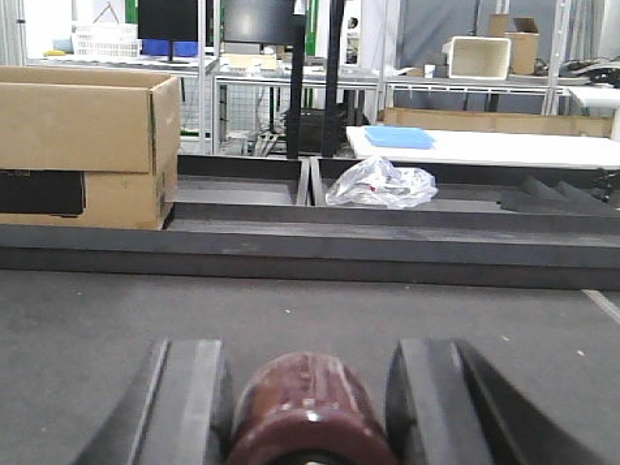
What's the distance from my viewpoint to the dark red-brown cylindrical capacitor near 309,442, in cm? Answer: about 9.2 centimeters
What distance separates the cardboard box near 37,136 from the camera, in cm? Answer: about 95.1 centimeters
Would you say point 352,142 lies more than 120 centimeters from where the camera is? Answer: yes
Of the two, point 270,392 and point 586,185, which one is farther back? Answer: point 586,185
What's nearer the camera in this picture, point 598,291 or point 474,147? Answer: point 598,291
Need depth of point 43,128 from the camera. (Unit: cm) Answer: about 94.8 centimeters
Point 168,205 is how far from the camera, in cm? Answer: about 110.5 centimeters
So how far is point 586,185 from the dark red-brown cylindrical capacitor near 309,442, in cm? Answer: about 187.7 centimeters
